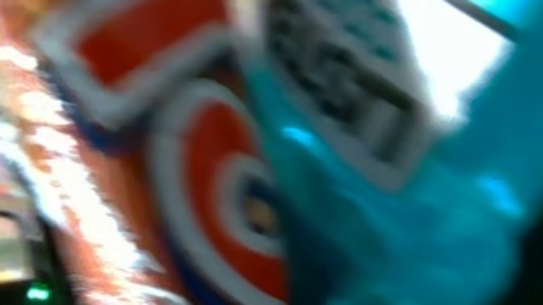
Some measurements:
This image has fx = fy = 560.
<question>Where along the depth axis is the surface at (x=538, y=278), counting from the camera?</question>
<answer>The surface at (x=538, y=278) sits about 8.6cm away.</answer>
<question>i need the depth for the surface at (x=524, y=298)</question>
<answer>Approximately 8.8cm.</answer>
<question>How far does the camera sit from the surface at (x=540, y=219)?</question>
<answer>About 8.6cm.</answer>
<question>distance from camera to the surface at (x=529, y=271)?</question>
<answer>Around 8.8cm.</answer>
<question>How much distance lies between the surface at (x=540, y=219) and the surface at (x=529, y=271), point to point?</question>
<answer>Around 0.9cm, point to point.</answer>
